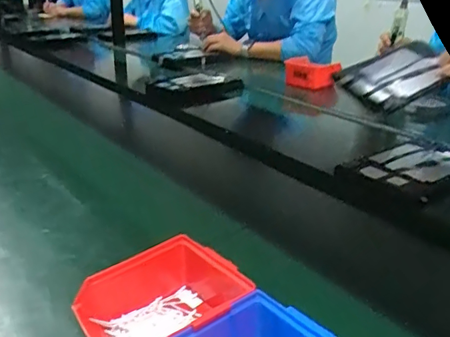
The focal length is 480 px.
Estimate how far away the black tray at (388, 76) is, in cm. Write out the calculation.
Endpoints: (345, 91), (437, 54)
Physical span: about 20.1 cm
Span in pixels = sqrt((437 - 345)^2 + (91 - 54)^2) = 99 px
Distance from the camera = focal length * physical span / span in pixels = 480 * 20.1 / 99 = 97.5 cm
